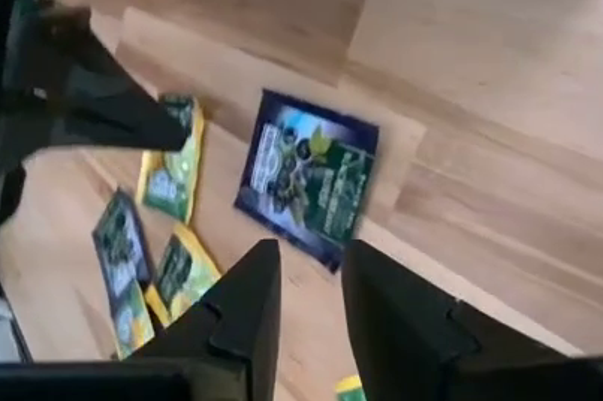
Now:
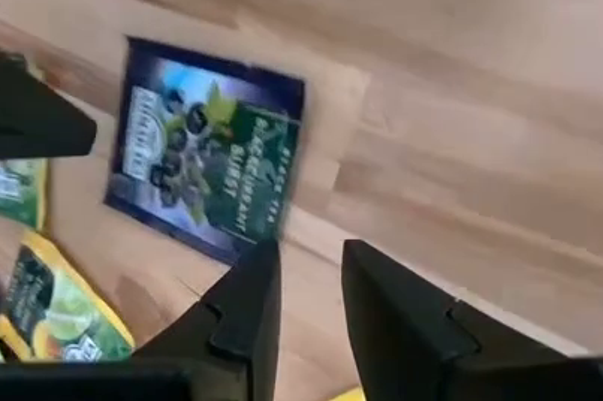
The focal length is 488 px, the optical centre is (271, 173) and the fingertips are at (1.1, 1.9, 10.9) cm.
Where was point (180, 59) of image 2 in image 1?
[297, 106]
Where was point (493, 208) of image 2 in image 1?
[508, 230]
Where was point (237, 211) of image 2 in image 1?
[325, 219]
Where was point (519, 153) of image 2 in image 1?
[530, 190]
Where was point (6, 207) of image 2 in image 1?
[165, 205]
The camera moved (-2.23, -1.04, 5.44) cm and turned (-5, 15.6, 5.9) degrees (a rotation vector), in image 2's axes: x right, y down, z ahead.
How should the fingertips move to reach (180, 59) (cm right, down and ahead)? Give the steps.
In image 1: (297, 106)
Lens distortion: small
Without the rotation = (297, 106) rotated by (5, -15.6, -5.9) degrees = (152, 64)
Shift in x = 152 - 180 = -28 px
Pixels from centre = 152 - 271 = -119 px
Depth = (focal length * move right - pixels from centre * move ahead) / shift = (488 * (-2.23) - (-119) * 5.44) / (-28) = (-1088.24 - (-647.36)) / (-28) = -440.88 / (-28) = 15.7 cm
Right of the camera = (x - centre x) * depth / focal length = (180 - 271) * 15.7 / 488 = -2.9 cm
Down from the camera = (y - centre y) * depth / focal length = (59 - 173) * 15.7 / 488 = -3.7 cm
Offset = (right, down, depth) - fingertips = (-2.9, -3.7, 15.7) - (1.1, 1.9, 10.9) = (-4.0, -5.6, 4.8) cm
If I closed now, would that point be between the fingertips? no
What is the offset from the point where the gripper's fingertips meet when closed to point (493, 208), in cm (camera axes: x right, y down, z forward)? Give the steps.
In image 1: (508, 230)
Lens distortion: small
Without the rotation = (508, 230) rotated by (5, -15.6, -5.9) degrees = (361, 168)
Shift in x = 361 - 493 = -132 px
Pixels from centre = 361 - 271 = 90 px
Depth = (focal length * move right - pixels from centre * move ahead) / shift = (488 * (-2.23) - 90 * 5.44) / (-132) = (-1088.24 - 489.6) / (-132) = -1577.84 / (-132) = 12.0 cm
Right of the camera = (x - centre x) * depth / focal length = (493 - 271) * 12.0 / 488 = 5.5 cm
Down from the camera = (y - centre y) * depth / focal length = (208 - 173) * 12.0 / 488 = 0.9 cm
Offset = (right, down, depth) - fingertips = (5.5, 0.9, 12.0) - (1.1, 1.9, 10.9) = (4.4, -1.0, 1.1) cm
If I closed now, would that point be between the fingertips? maybe
